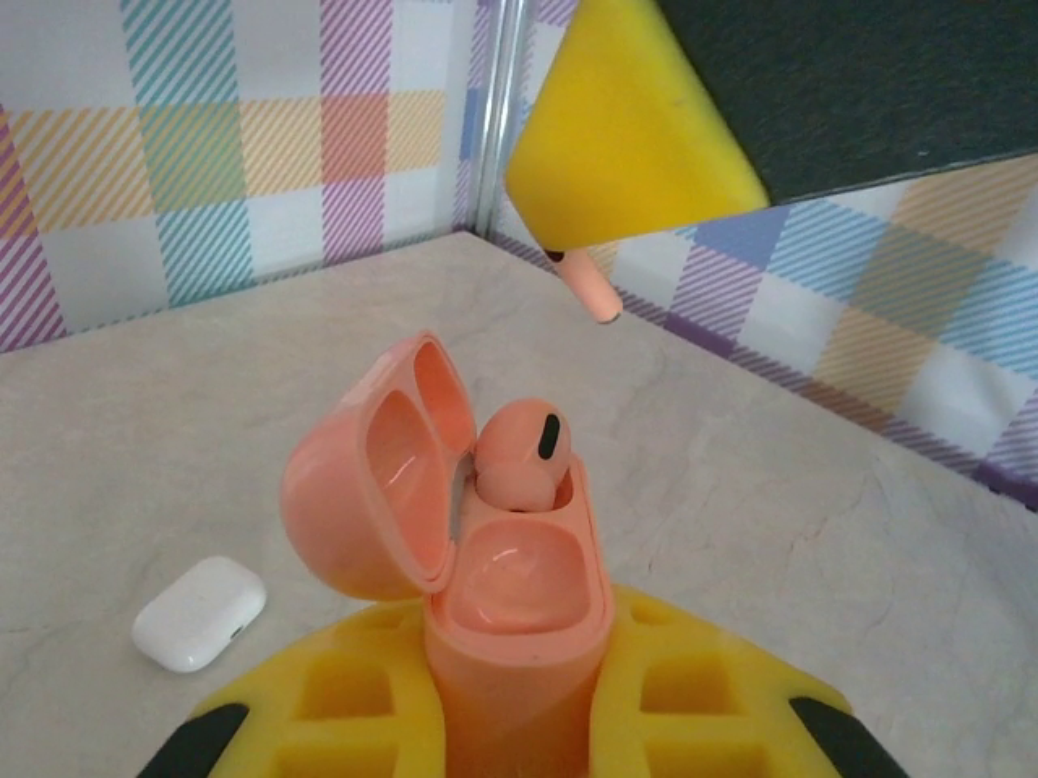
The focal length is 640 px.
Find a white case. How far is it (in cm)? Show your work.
Position in the image: (198, 613)
Opposite edges: (170, 585), (229, 644)
Span in pixels = √((229 - 170)² + (644 - 585)²) = 83 px
Physical span ≈ 4.4 cm
Distance from the camera = focal length × physical span / span in pixels = 640 × 4.4 / 83 = 33.9 cm
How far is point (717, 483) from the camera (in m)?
0.494
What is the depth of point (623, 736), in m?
0.055
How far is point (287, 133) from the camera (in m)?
0.610
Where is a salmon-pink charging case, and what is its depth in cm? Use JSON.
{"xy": [516, 603], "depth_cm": 7.3}
